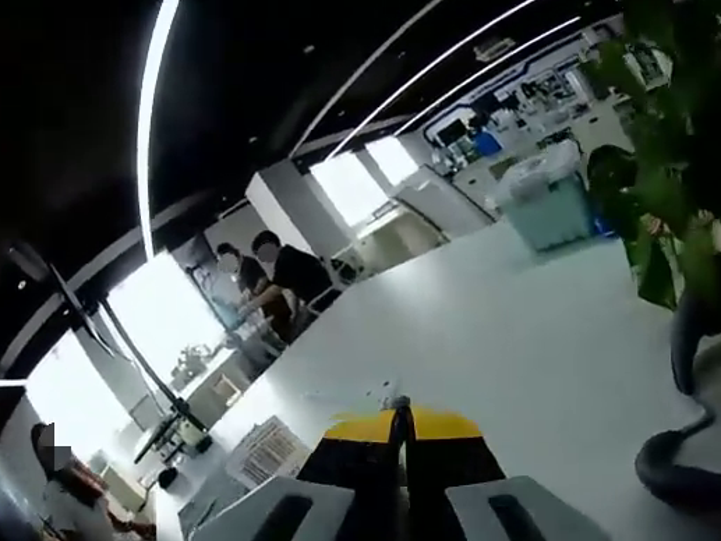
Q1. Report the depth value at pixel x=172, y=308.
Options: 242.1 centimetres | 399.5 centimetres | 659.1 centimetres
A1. 399.5 centimetres

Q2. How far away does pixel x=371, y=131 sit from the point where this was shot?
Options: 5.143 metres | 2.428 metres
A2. 5.143 metres

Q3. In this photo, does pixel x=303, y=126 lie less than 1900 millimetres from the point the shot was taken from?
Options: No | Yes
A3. No

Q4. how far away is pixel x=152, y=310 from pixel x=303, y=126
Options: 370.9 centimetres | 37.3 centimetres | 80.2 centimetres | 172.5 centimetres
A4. 370.9 centimetres

